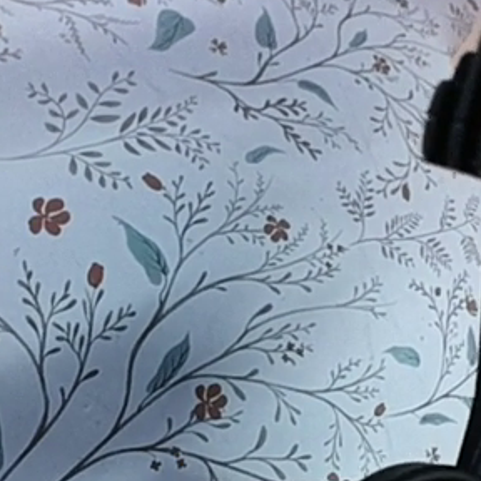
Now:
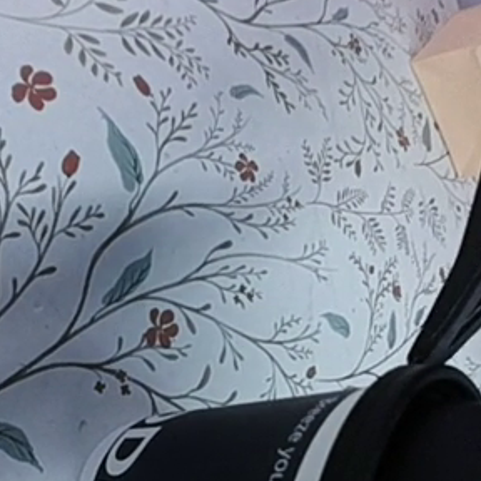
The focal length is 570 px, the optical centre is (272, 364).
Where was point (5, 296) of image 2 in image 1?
[56, 404]
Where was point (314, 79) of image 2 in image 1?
[339, 116]
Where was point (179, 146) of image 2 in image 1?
[201, 228]
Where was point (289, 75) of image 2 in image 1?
[310, 121]
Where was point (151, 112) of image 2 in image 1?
[166, 204]
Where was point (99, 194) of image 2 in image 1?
[127, 295]
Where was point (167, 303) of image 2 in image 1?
[212, 377]
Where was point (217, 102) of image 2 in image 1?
[234, 173]
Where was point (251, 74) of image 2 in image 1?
[266, 133]
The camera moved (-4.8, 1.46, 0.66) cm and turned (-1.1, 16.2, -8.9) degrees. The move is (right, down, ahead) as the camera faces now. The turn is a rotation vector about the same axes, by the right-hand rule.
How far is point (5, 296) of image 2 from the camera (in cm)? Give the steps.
In image 1: (56, 404)
Lens distortion: too large to triangulate
Estimated depth ~ 15.5 cm
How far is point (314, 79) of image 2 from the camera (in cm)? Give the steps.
In image 1: (339, 116)
Lens distortion: too large to triangulate
Estimated depth ~ 28.8 cm
